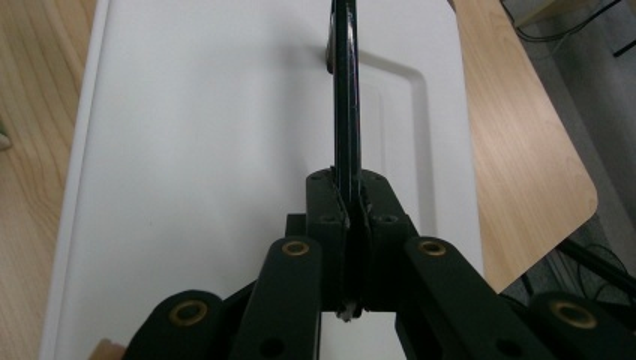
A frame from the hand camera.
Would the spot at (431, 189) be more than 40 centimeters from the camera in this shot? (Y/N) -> N.
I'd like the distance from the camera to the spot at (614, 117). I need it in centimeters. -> 139.6 centimeters.
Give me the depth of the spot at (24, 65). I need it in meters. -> 0.189 meters.
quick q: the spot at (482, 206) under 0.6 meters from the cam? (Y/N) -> Y.
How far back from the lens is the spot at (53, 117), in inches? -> 7.4 inches.
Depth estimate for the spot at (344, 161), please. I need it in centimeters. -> 10.4 centimeters.
